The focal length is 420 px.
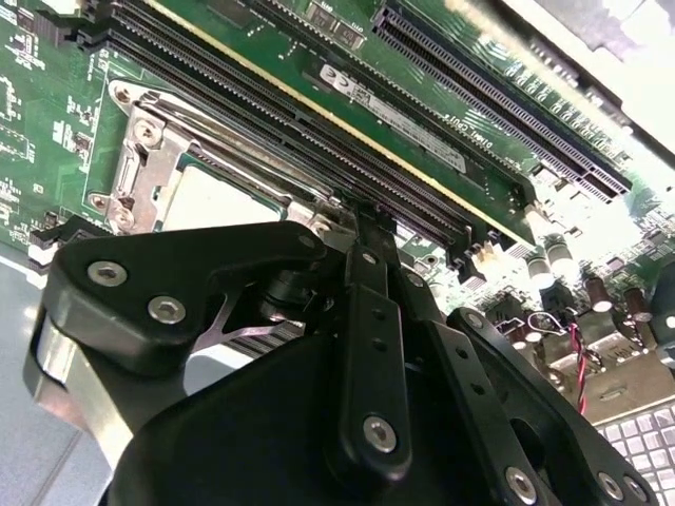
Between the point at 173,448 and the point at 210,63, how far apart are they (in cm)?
10.7

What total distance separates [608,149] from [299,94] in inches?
3.73

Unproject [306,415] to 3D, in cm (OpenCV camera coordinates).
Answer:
(-0.5, 2.8, 7.0)

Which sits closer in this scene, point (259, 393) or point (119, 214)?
point (259, 393)

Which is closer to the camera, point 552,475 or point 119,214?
point 552,475

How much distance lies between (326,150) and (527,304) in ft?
0.347

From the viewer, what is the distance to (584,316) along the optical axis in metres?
0.170

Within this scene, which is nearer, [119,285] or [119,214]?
[119,285]

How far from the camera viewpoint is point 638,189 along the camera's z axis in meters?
0.132

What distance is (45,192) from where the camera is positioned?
0.578 feet

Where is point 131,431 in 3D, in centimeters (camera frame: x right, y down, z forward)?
(-3.1, 2.7, 6.2)

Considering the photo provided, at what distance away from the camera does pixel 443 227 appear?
152 mm

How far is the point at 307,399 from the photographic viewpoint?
0.240 ft

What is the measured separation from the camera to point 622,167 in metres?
0.127

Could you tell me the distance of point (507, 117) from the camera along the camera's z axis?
11.4cm

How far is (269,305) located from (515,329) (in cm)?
11.3

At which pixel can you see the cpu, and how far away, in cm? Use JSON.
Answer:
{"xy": [211, 199], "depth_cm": 15.4}

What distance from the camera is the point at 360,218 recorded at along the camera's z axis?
5.86 inches
